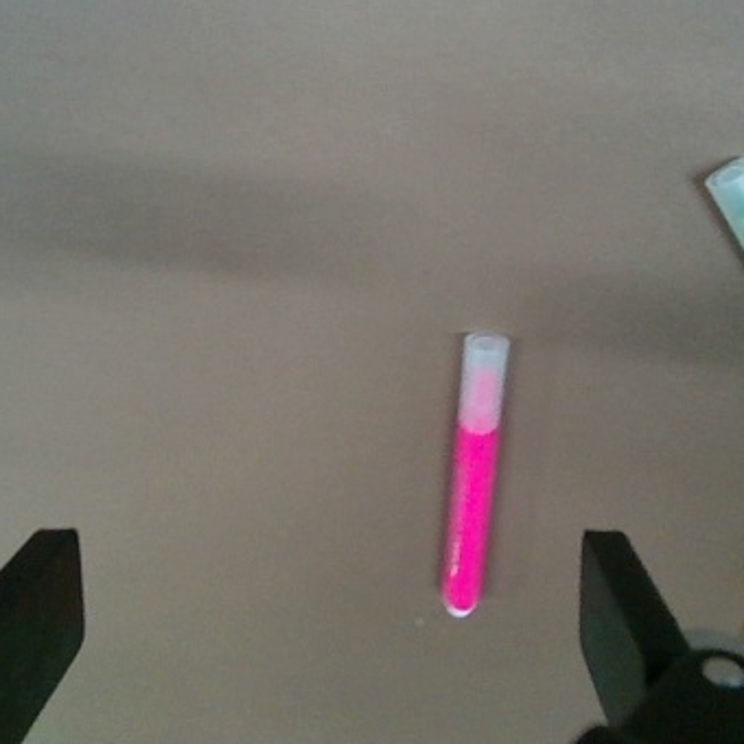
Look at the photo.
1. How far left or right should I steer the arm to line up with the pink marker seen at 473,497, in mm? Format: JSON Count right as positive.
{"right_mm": 45}
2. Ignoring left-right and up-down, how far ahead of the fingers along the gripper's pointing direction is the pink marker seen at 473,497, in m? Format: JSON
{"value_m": 0.167}
